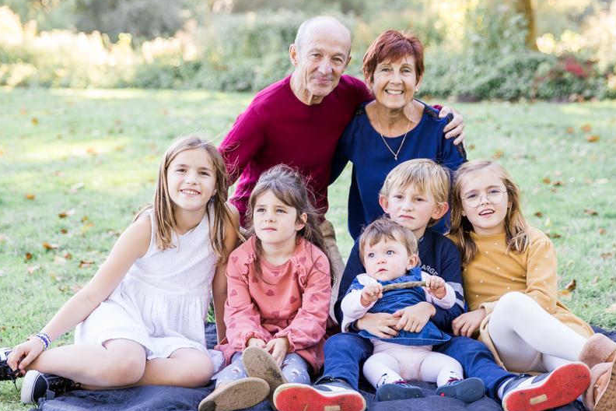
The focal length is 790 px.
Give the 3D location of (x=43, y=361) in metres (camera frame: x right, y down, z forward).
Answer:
(-1.11, 0.65, 3.36)

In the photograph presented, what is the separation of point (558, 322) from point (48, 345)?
2168 mm

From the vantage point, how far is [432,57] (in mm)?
13858

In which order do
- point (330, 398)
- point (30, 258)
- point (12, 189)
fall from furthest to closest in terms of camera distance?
point (12, 189) → point (30, 258) → point (330, 398)

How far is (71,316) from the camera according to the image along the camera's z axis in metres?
3.54

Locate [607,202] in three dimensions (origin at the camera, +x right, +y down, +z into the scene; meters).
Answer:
(2.59, -0.02, 6.72)

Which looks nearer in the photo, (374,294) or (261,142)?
(374,294)

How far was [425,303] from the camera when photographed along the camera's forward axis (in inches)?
137

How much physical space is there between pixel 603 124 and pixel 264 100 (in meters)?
6.95

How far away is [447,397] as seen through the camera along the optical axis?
318 cm

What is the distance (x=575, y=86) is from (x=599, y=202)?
20.1 ft

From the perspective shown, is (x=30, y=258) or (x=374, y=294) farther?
(x=30, y=258)

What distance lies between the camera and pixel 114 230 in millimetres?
6224

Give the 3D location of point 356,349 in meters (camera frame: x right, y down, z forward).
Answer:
(0.21, 0.63, 3.47)

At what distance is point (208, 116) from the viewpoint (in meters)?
11.3

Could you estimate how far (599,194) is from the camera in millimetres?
6938

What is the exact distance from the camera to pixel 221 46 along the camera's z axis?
56.6 ft

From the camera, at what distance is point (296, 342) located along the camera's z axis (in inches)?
140

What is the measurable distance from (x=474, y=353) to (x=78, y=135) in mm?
7936

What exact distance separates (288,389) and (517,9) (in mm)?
11613

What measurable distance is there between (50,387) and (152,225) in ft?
2.73

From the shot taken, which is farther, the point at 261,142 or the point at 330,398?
the point at 261,142

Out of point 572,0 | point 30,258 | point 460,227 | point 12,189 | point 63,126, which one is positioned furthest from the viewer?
point 572,0
